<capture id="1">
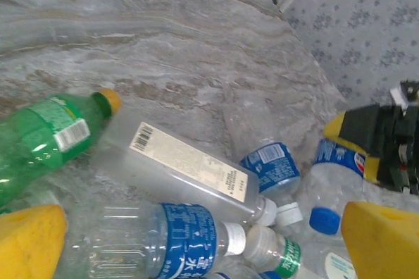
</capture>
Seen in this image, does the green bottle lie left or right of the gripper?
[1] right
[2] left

2

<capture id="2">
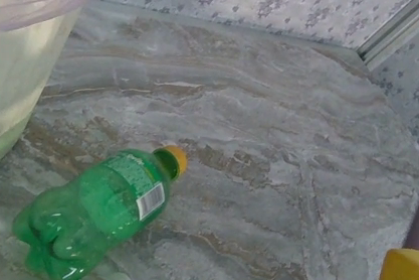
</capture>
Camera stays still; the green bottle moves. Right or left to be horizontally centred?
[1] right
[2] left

1

